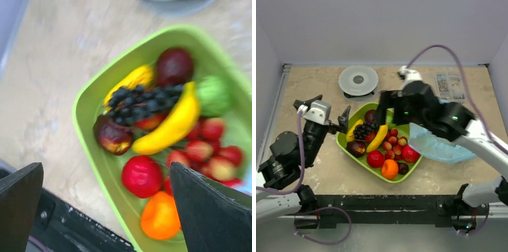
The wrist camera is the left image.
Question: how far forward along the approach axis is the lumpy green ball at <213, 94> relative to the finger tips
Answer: 197 mm.

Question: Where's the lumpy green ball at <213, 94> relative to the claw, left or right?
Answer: Right.

